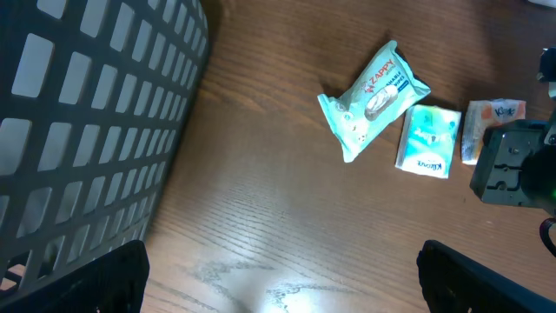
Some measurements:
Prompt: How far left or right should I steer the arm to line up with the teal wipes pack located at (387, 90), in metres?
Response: Right: 0.112 m

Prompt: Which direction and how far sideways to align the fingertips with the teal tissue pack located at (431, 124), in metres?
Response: Right: 0.163 m

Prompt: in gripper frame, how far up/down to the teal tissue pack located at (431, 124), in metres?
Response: Down: 0.030 m

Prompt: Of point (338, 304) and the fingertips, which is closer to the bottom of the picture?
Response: Point (338, 304)

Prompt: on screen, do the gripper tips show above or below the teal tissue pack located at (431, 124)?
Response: Below

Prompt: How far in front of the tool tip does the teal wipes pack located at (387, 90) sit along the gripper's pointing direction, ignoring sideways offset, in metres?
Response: Approximately 0.227 m

